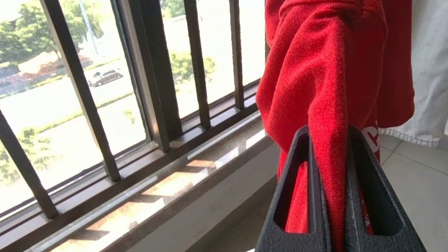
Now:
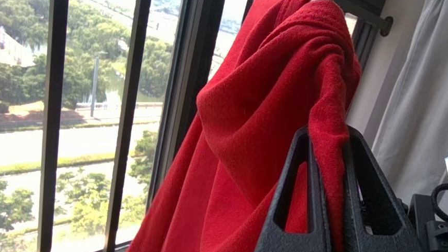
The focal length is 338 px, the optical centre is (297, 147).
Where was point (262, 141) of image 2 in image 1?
moved
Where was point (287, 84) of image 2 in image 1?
moved
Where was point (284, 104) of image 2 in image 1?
moved
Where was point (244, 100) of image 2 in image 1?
moved
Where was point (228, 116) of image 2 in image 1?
moved
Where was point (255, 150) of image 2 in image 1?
moved
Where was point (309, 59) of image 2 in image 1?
moved
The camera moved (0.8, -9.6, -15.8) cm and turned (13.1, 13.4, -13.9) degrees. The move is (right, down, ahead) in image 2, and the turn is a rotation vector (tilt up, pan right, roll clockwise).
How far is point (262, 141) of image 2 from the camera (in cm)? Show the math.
Same point in image 1: it moved, so can't triangulate
Depth by eye ≈ 15.2 cm
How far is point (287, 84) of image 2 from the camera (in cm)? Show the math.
Same point in image 1: it moved, so can't triangulate
Depth by eye ≈ 14.7 cm
